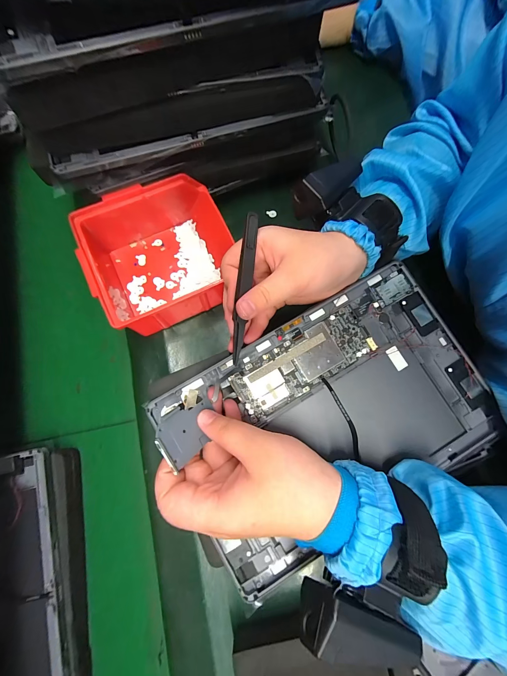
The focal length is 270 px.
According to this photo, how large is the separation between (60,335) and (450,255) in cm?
40.9

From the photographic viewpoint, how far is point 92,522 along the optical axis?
286 millimetres

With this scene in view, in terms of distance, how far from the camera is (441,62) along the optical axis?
0.323 meters

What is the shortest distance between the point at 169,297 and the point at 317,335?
0.167 metres

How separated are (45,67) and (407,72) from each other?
1.330ft

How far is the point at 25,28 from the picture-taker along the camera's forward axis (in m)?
0.168

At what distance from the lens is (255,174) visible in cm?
29.4

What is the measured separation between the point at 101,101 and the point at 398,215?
246 millimetres

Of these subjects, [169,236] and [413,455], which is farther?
[169,236]

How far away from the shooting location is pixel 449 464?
21.7 cm

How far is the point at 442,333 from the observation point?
0.237 metres

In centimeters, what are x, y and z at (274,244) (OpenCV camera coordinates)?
(1.6, -7.1, 20.3)

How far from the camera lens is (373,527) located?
0.146 m

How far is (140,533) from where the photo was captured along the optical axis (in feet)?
0.925

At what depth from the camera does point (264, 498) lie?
0.150 meters

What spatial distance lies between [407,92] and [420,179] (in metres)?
0.247

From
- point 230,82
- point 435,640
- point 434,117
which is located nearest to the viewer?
point 435,640

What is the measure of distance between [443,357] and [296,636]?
261 mm

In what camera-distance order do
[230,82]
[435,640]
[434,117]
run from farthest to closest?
1. [434,117]
2. [230,82]
3. [435,640]

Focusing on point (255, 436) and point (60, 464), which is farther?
point (60, 464)

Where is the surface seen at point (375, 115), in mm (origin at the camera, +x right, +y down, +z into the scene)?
(183, -332, 402)

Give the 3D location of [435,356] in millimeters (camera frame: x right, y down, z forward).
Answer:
(159, 16, 236)

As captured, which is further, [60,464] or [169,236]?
[169,236]
